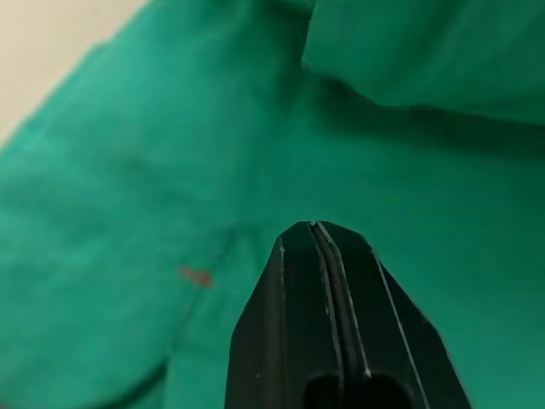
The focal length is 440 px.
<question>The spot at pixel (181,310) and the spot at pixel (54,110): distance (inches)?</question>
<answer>The distance is about 3.3 in.</answer>
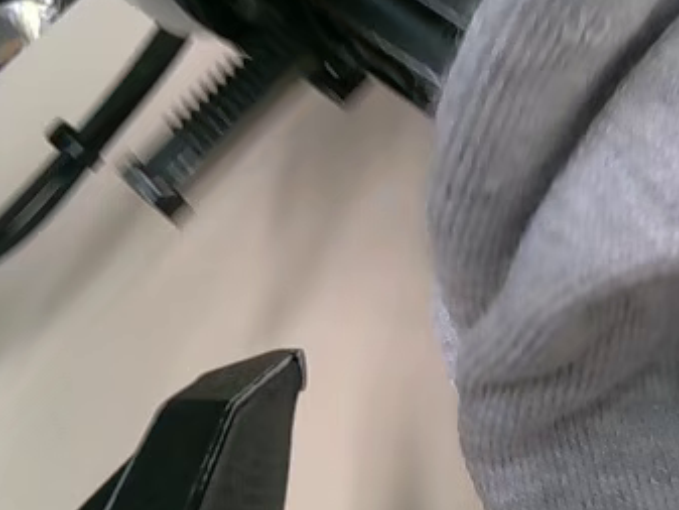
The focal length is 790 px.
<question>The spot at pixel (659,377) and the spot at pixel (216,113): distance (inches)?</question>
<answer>The distance is about 4.8 in.</answer>
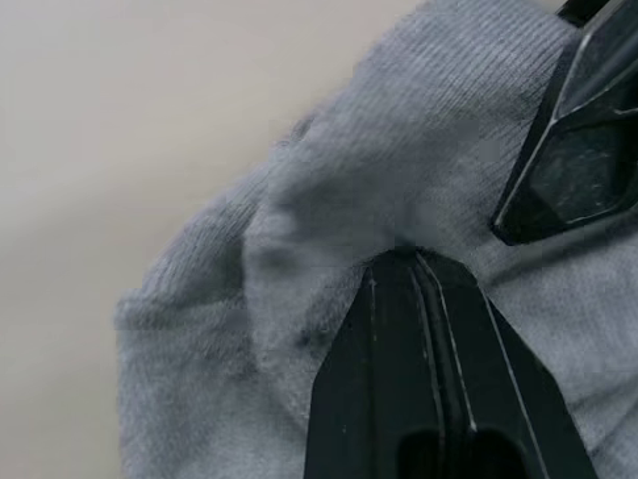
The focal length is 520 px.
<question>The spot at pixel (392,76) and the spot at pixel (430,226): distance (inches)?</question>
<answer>The distance is about 1.0 in.</answer>
